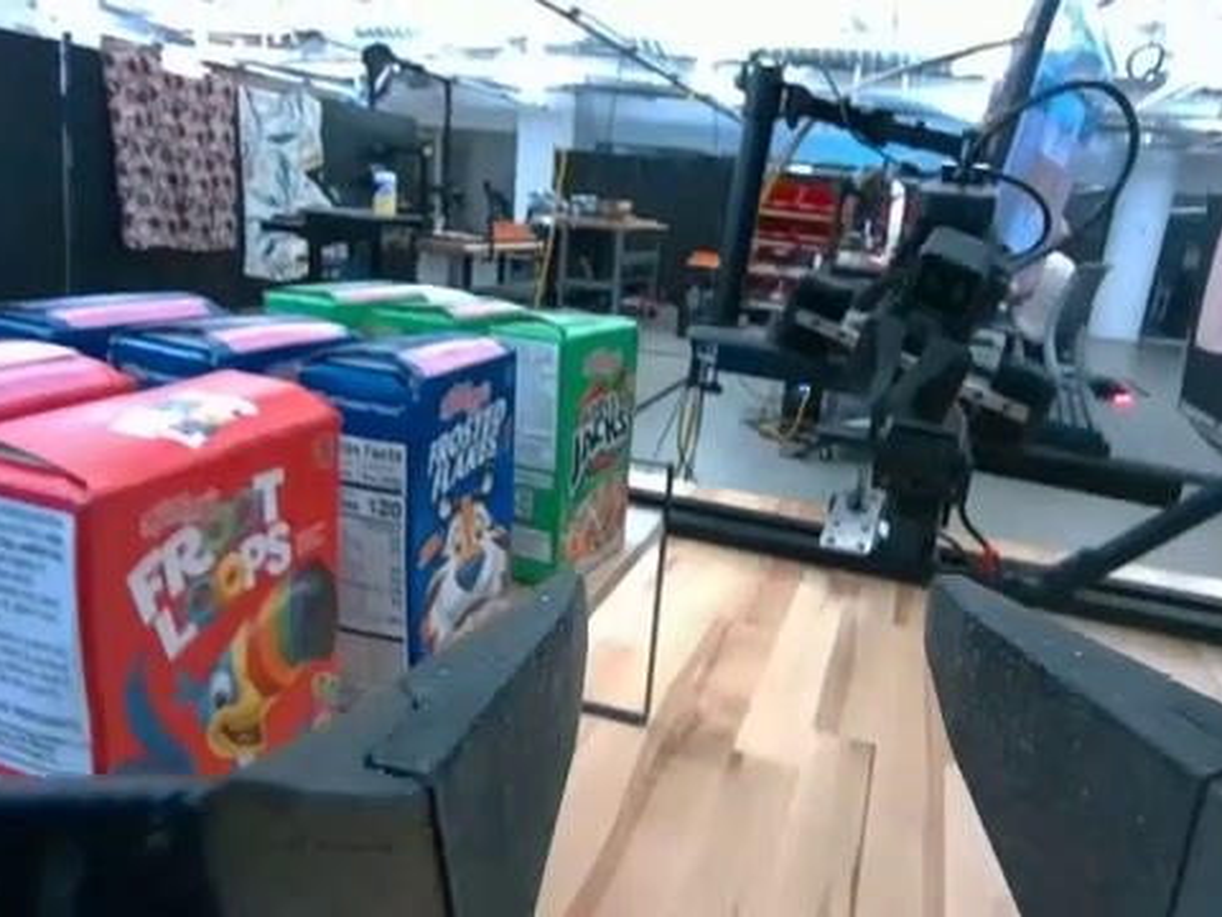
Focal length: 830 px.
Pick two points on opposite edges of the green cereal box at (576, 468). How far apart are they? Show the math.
Actual size ≈ 12.1 cm
Endpoints: (562, 314), (585, 565)
Apparent size = sqrt((585 - 562)^2 + (565 - 314)^2) = 252 px
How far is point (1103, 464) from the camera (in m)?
1.107
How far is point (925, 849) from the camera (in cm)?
45.3
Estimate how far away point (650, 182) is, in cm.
542.6
